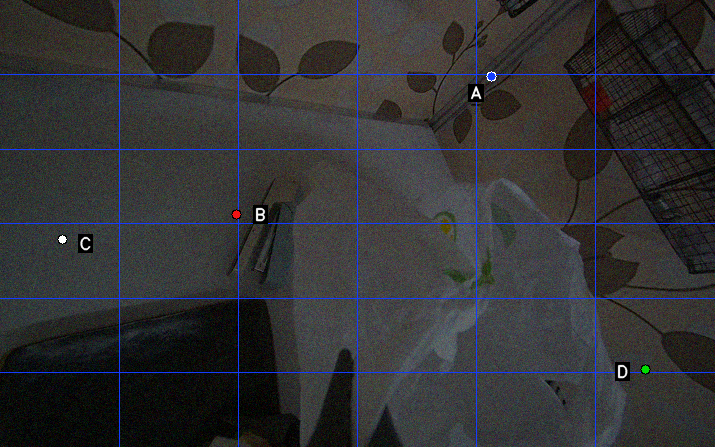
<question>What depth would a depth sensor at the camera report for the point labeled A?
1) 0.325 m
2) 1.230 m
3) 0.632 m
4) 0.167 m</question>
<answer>3</answer>
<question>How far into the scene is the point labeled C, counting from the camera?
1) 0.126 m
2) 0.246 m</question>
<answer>2</answer>
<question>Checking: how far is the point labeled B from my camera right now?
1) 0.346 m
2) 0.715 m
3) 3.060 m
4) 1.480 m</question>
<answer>1</answer>
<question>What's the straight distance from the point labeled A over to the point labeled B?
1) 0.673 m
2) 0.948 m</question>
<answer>1</answer>
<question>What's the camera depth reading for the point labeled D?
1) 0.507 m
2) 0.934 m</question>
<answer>1</answer>
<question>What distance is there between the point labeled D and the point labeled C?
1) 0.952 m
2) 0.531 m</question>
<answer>1</answer>
